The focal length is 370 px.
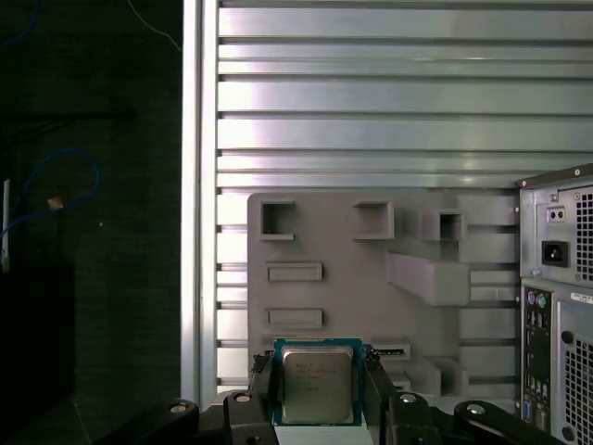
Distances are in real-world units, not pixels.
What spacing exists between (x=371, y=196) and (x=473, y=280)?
0.141 meters

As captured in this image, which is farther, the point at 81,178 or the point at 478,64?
the point at 81,178

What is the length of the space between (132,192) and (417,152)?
108.7 cm

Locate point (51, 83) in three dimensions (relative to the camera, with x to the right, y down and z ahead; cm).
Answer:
(-83.4, -48.6, 123.1)

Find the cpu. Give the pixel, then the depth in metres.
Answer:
[317, 384], 0.153 metres

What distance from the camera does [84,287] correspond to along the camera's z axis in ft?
3.994

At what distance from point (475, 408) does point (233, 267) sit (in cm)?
30.4

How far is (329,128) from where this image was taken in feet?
1.270

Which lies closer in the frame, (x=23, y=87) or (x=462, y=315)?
(x=462, y=315)

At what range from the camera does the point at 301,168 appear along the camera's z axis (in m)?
0.387

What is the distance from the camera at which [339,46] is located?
388mm

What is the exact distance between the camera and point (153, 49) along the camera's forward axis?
1232mm

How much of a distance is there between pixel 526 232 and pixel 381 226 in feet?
0.507

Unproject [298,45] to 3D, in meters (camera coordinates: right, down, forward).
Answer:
(0.002, -0.193, 0.388)

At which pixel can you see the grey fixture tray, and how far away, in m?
[371,279], 0.377 m

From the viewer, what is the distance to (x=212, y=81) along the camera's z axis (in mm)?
386

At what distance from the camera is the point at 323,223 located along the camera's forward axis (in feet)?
1.240

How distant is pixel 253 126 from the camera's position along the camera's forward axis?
1.269 feet

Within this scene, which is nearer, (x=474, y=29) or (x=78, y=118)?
(x=474, y=29)
